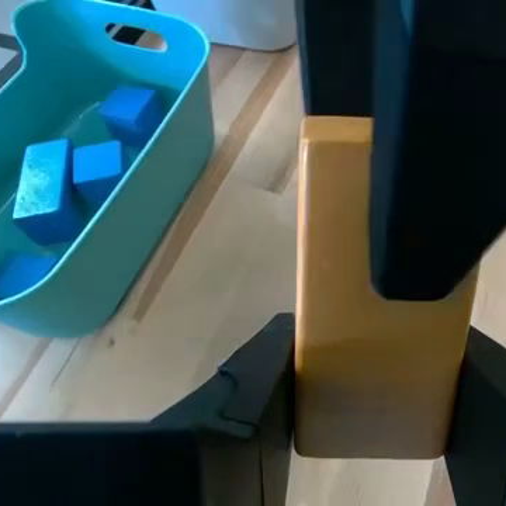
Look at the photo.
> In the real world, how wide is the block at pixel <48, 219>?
Roughly 3.2 cm
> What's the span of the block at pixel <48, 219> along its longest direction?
Roughly 6.5 cm
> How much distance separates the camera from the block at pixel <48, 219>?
Roughly 26.8 cm
